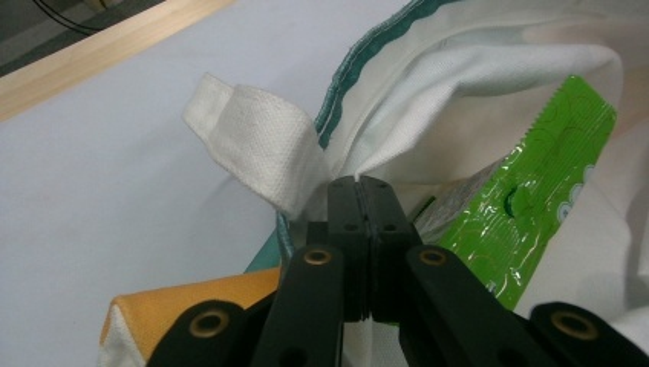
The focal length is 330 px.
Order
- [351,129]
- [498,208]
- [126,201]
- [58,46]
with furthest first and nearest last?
1. [58,46]
2. [126,201]
3. [351,129]
4. [498,208]

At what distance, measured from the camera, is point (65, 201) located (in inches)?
9.05

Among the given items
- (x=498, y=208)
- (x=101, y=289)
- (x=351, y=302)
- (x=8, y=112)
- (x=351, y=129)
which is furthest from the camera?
(x=8, y=112)

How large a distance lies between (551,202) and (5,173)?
332 millimetres

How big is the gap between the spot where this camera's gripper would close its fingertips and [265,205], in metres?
0.135

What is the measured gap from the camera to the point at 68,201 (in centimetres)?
23.0

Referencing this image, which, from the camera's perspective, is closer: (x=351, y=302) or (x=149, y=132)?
(x=351, y=302)

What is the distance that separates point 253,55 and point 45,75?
0.622 ft

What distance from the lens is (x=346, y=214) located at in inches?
3.63

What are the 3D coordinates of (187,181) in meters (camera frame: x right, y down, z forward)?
(-0.100, -0.002, 0.242)

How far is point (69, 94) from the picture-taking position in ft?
0.884

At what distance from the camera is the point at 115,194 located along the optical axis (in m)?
0.234

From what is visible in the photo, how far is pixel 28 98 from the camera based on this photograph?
28.6 centimetres

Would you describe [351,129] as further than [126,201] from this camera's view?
No

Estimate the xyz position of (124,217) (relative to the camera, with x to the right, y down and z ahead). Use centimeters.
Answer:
(-13.8, 2.4, 22.8)

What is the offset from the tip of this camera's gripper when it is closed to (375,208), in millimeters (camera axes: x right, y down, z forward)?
(5, 0, -19)

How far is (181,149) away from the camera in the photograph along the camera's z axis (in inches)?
9.96

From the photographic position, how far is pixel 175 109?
0.269 metres

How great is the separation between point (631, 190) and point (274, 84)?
300mm

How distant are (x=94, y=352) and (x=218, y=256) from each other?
86 millimetres

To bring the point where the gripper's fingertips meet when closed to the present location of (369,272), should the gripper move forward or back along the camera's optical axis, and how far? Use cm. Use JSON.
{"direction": "back", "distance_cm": 2.9}

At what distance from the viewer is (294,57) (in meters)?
0.299

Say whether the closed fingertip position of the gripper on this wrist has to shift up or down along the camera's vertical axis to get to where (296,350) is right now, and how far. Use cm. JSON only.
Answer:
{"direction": "down", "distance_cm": 1.9}

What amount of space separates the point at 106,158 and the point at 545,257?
1.076 ft

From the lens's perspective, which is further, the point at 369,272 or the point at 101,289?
the point at 101,289

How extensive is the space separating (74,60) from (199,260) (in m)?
0.244

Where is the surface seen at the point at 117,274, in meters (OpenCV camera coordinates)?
(-0.133, 0.058, 0.212)
